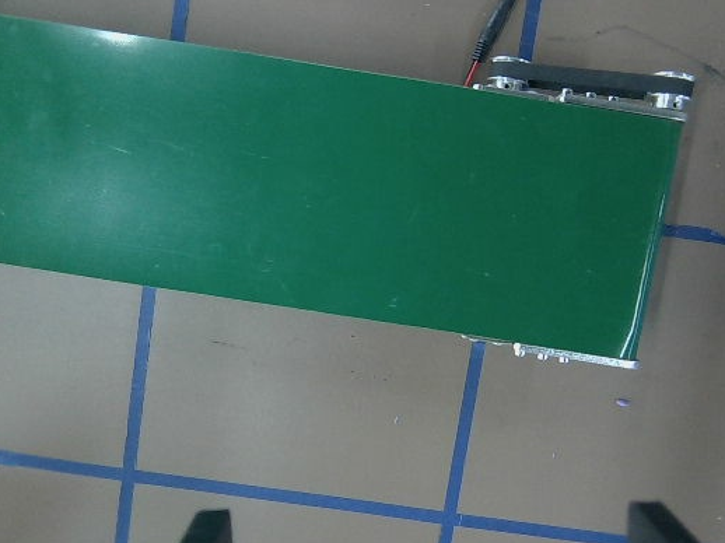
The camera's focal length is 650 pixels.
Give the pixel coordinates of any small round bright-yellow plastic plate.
Not in the image.
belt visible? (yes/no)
Yes.
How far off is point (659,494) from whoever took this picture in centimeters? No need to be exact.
48
